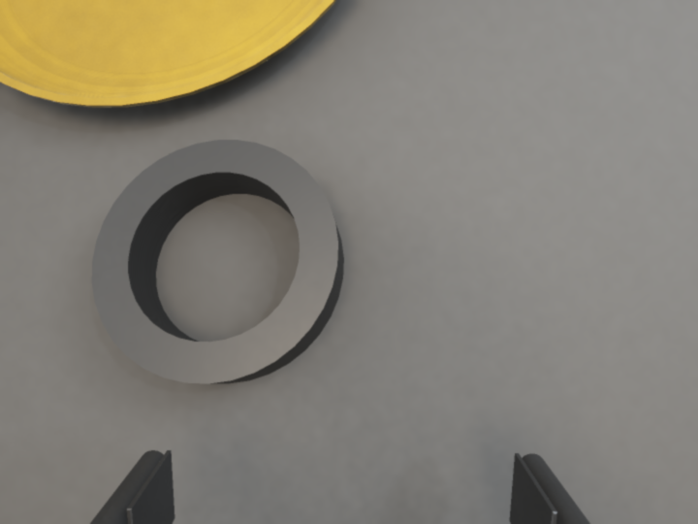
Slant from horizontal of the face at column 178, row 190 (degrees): 89
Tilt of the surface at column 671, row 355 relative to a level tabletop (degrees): 0
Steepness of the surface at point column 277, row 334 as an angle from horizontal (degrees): 0
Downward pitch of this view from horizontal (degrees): 74
